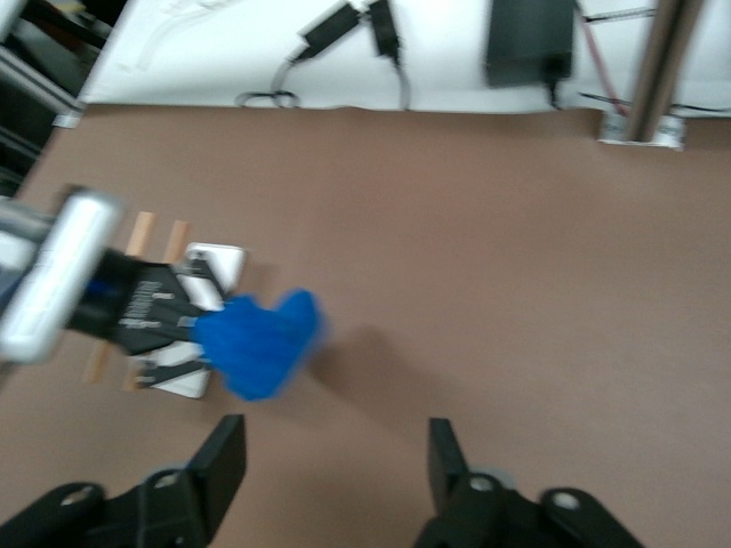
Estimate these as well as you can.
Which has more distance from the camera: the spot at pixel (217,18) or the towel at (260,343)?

It would be the spot at pixel (217,18).

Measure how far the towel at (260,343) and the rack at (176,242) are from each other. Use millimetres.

Around 385 mm.

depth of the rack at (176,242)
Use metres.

Estimated at 0.656 m.

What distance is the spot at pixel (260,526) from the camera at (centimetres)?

56.4 cm from the camera.

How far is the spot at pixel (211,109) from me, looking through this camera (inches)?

Looks like 34.9 in.

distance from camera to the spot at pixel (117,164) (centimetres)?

It's 94.3 cm away.

